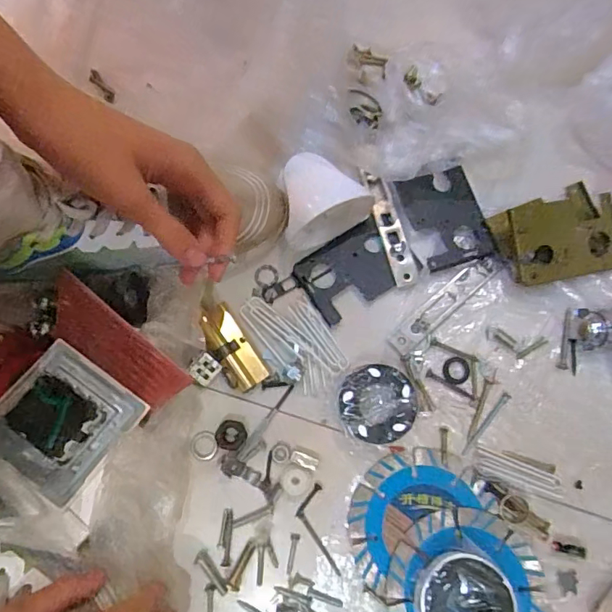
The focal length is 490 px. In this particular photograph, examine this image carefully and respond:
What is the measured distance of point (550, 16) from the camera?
1.317ft

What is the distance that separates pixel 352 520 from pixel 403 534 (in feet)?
0.124

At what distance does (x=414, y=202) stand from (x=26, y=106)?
280 mm

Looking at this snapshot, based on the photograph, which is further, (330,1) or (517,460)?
(517,460)

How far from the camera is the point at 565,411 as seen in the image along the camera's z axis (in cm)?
37.5

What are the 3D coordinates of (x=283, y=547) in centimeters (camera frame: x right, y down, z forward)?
(-1.7, 17.6, 35.9)

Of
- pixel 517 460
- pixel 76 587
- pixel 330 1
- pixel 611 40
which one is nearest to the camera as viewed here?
pixel 76 587

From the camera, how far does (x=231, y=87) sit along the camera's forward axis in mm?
342

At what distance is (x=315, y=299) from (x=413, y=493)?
0.163 metres

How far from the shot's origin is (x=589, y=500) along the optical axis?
362 millimetres

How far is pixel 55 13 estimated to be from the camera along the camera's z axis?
1.496ft

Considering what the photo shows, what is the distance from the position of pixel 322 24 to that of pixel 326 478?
0.328 meters

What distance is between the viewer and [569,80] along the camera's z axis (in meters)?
0.426

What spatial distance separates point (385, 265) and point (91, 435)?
9.96 inches

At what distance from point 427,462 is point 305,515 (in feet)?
0.325

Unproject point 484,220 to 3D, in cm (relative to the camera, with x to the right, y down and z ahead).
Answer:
(14.4, -6.9, 39.6)

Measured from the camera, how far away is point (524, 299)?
0.392 meters

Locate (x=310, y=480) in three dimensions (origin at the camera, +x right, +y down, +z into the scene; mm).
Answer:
(4, 130, 366)

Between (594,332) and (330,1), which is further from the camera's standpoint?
(594,332)

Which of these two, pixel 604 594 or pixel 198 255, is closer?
pixel 198 255

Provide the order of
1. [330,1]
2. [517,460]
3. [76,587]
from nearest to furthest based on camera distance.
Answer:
[76,587] → [330,1] → [517,460]

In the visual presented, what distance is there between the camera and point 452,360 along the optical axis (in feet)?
1.262

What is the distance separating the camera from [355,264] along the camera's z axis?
0.400 metres
